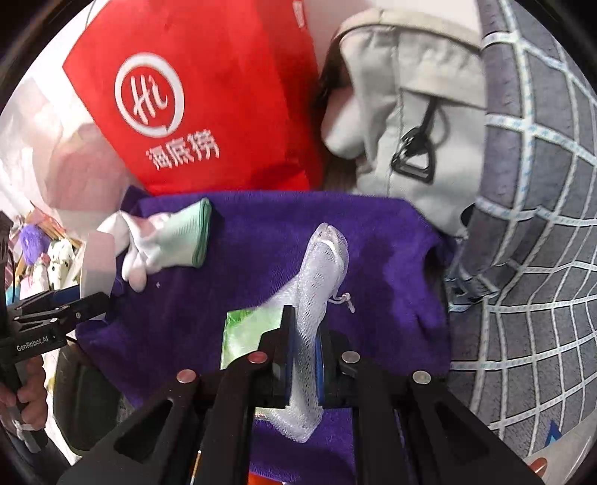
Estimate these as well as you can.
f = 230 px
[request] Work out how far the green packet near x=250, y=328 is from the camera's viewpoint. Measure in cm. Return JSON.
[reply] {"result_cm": 13.7}
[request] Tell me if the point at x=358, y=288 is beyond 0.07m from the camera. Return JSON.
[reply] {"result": true}
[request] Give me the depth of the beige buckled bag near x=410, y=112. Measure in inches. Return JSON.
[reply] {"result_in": 4.8}
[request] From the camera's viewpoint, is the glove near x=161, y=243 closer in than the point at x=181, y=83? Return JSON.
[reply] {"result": false}
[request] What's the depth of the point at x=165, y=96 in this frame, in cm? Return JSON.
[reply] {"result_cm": 12.5}
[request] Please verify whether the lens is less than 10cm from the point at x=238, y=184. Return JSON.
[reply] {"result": false}
